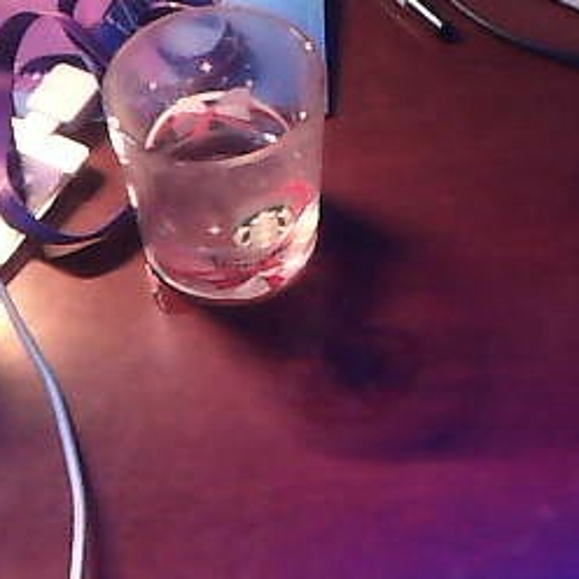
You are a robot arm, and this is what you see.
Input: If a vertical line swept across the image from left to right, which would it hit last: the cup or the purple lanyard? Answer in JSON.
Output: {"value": "the cup"}
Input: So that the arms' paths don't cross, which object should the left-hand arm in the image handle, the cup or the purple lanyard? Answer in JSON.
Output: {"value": "the purple lanyard"}
